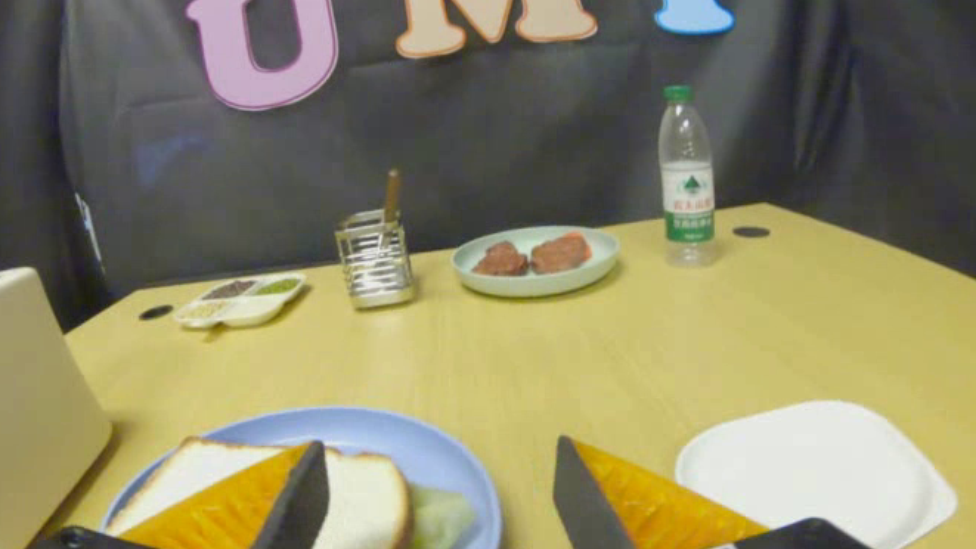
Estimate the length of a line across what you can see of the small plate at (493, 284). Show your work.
Actual size ≈ 20.7 cm
Opposite edges: (456, 270), (617, 252)
Size in the image = √((617 - 456)² + (270 - 252)²) = 162 px
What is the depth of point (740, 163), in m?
0.800
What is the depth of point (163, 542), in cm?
7.7
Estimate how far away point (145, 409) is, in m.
0.374
